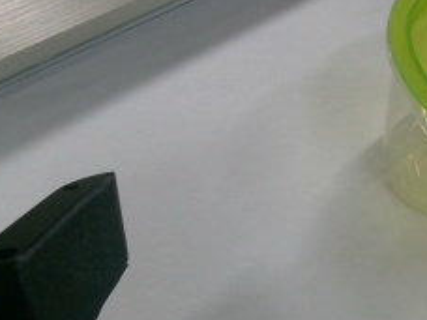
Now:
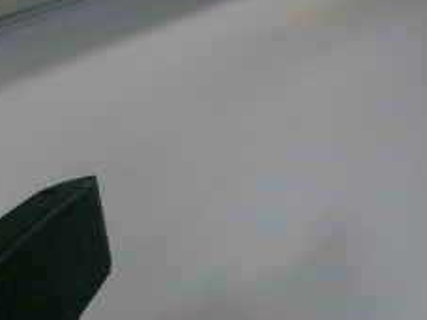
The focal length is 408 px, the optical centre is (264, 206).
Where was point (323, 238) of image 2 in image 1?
[343, 317]
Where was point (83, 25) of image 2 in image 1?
[84, 80]
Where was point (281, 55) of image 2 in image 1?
[293, 97]
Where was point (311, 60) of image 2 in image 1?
[325, 101]
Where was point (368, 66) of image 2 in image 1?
[387, 103]
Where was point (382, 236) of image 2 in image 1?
[410, 311]
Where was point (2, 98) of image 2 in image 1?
[2, 171]
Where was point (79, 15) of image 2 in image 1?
[80, 69]
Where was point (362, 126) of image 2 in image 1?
[383, 176]
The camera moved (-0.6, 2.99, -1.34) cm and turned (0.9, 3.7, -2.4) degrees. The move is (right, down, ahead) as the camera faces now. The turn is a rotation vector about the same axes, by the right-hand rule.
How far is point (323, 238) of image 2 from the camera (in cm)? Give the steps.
Match in image 1: (343, 317)
Lens distortion: small
Without the rotation = (343, 317) rotated by (-0.9, -3.7, 2.4) degrees = (311, 325)
Disparity in y = 325 - 238 = 87 px
Pixels from centre = 325 - 206 = 119 px
Depth = (focal length × move down - pixels from centre × move ahead) / disparity = (408 × 2.99 - 119 × (-1.34)) / 87 = (1219.92 - (-159.46)) / 87 = 1379.38 / 87 = 15.9 cm
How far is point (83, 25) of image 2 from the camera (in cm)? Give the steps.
Match in image 1: (84, 80)
Lens distortion: small
Without the rotation = (84, 80) rotated by (-0.9, -3.7, 2.4) degrees = (58, 75)
Disparity in y = 75 - 25 = 50 px
Pixels from centre = 75 - 206 = -131 px
Depth = (focal length × move down - pixels from centre × move ahead) / disparity = (408 × 2.99 - (-131) × (-1.34)) / 50 = (1219.92 - 175.54) / 50 = 1044.38 / 50 = 20.9 cm
